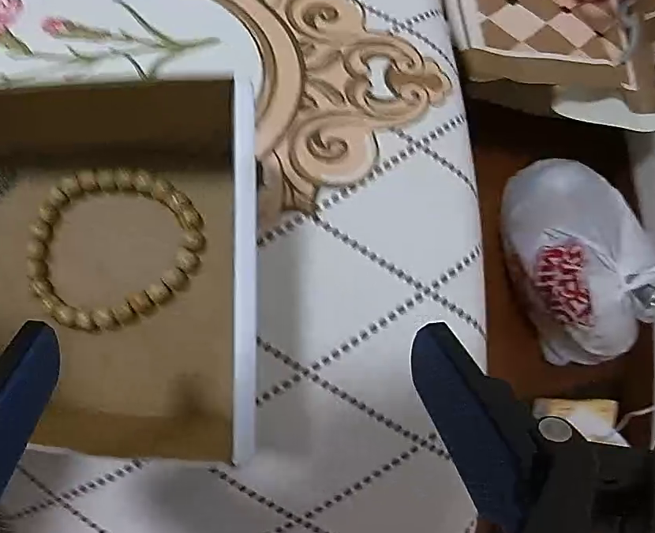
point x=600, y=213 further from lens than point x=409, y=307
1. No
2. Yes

2

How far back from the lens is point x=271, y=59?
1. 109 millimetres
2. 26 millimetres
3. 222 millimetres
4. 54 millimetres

3

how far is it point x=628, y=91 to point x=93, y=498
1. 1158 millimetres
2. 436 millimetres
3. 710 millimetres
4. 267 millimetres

3

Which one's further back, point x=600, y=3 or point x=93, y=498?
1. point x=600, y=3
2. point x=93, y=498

1

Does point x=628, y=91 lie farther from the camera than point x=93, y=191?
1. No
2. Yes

2

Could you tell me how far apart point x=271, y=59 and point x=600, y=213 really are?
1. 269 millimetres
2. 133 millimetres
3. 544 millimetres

3

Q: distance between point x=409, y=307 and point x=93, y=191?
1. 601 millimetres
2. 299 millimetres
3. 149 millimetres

3

